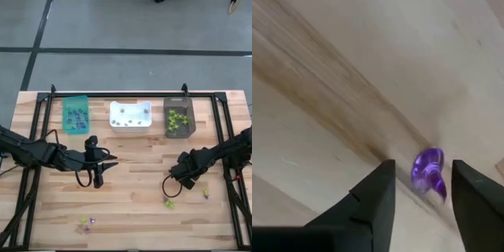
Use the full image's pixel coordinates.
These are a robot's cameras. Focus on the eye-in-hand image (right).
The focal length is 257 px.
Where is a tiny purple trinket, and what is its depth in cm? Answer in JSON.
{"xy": [429, 174], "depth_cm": 12.0}
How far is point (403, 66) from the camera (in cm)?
9.9
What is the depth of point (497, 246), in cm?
6.7
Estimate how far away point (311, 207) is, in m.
0.11
